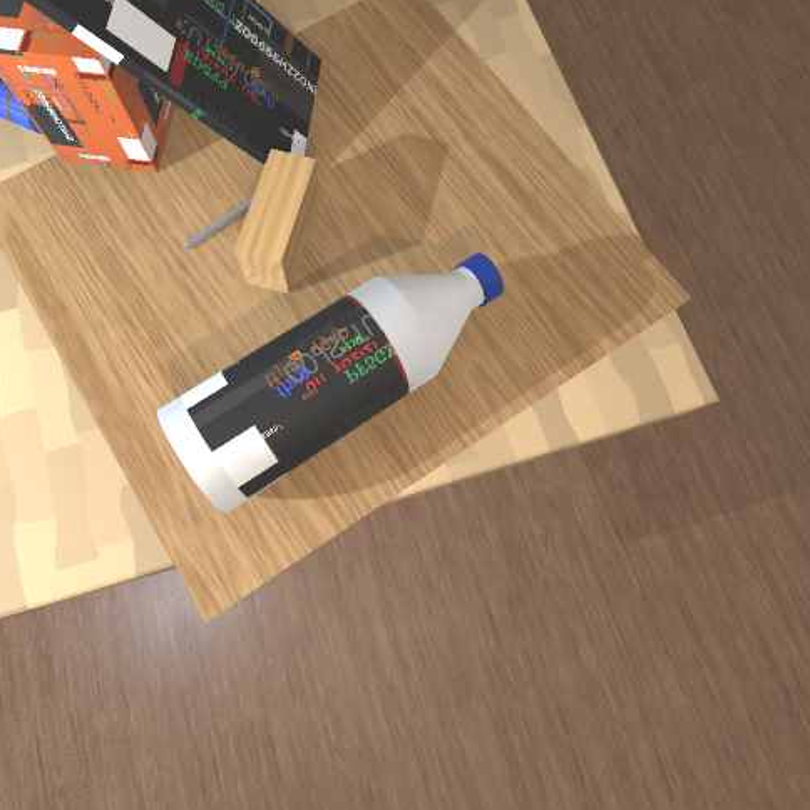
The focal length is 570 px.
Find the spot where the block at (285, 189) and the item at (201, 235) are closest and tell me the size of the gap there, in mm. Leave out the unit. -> 7
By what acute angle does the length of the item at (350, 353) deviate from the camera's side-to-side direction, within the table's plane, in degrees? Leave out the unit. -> 35
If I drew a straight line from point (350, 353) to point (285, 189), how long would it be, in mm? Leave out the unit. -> 127
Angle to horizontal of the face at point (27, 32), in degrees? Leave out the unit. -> 0
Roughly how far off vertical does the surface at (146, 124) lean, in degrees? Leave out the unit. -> 0
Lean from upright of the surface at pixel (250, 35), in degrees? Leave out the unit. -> 45
